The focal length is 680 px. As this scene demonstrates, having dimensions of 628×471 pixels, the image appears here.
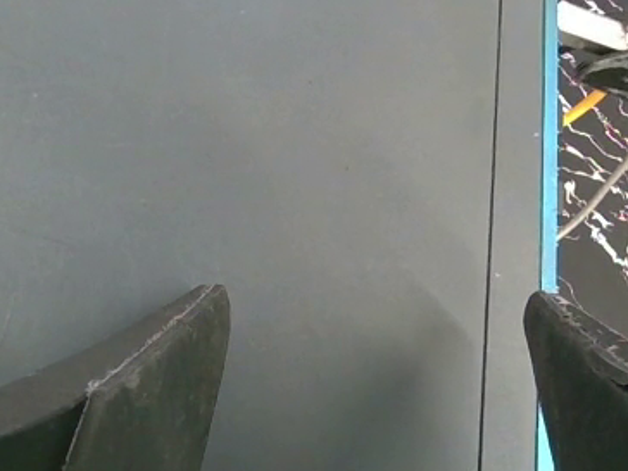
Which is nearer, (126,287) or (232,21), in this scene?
(126,287)

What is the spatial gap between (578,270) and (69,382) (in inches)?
20.94

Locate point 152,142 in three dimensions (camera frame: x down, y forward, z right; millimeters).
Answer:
(-23, 172, -40)

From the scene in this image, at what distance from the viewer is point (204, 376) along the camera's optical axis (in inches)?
5.28

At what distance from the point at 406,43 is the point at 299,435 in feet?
0.38

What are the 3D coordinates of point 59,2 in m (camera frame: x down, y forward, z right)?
(-0.060, 0.178, -0.065)

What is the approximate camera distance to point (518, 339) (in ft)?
0.58

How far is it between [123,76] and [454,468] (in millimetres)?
128

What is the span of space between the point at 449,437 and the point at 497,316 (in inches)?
1.35

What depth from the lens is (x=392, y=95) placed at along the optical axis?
190 millimetres

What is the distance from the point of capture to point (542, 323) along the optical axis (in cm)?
13.6

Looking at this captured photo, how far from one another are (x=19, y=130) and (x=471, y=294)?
0.391 ft

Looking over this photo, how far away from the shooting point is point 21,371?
0.496ft

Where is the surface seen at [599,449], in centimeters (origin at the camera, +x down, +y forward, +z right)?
(3.3, 9.9, 4.4)

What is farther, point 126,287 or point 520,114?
point 520,114

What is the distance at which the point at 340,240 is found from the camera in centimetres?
17.4

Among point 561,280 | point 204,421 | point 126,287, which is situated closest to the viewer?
point 204,421

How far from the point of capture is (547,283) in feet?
0.60

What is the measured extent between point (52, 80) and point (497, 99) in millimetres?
122

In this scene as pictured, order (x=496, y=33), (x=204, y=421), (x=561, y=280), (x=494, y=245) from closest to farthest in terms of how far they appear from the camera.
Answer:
(x=204, y=421), (x=494, y=245), (x=496, y=33), (x=561, y=280)

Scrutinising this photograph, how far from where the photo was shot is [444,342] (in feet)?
0.56

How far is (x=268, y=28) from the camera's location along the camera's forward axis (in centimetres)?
18.8

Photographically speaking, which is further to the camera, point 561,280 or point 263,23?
point 561,280
